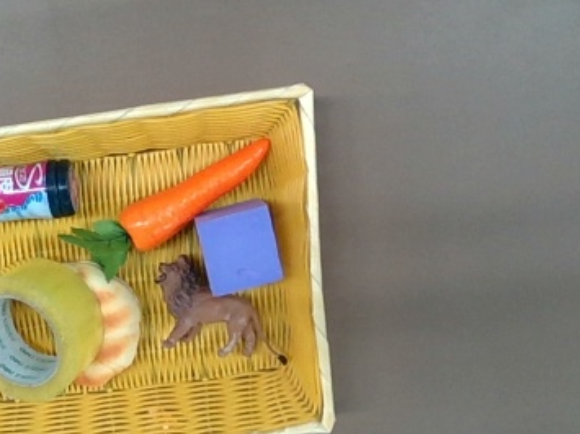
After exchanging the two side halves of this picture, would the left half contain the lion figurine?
no
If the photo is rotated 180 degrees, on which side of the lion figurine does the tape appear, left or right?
right
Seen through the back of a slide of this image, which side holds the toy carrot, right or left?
right
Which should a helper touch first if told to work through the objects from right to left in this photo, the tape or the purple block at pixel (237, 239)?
the purple block
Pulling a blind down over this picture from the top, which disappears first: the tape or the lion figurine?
the lion figurine
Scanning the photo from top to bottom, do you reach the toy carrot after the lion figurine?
no
